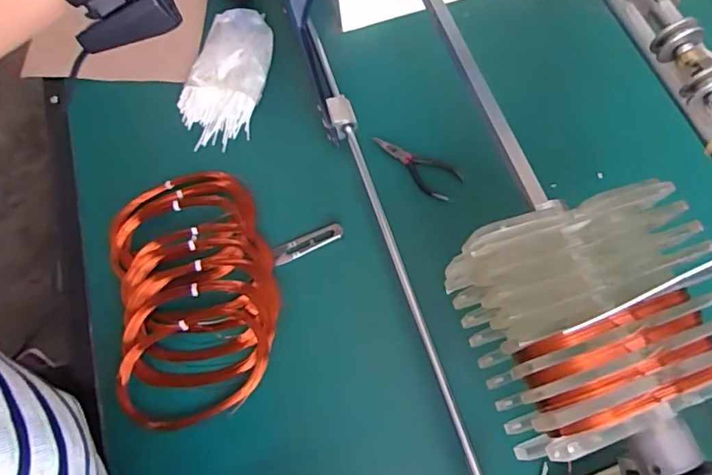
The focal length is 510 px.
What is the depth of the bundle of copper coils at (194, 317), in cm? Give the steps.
Edge pixels: (189, 174), (202, 422)
True size ≈ 29.2 cm
Size in pixels = √((202 − 189)² + (422 − 174)²) = 248 px
Depth = focal length × true size ÷ size in pixels = 510 × 29.2 ÷ 248 = 60.0 cm
